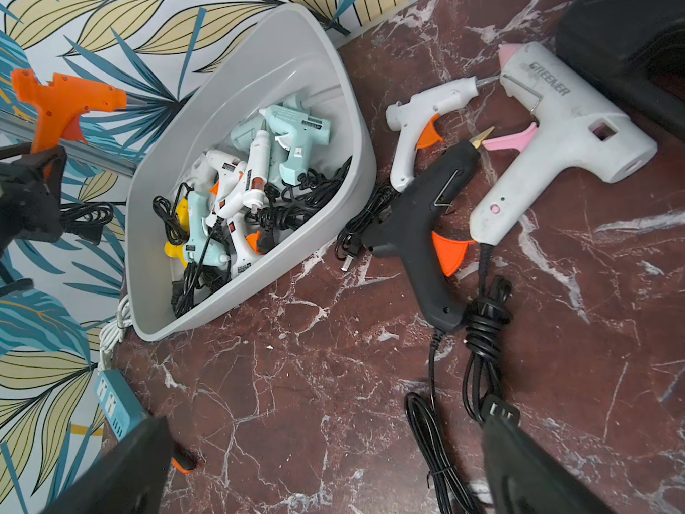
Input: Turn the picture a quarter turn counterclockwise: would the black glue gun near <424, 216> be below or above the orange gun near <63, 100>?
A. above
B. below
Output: A
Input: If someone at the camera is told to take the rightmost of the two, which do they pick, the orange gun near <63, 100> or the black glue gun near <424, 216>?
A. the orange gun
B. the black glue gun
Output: B
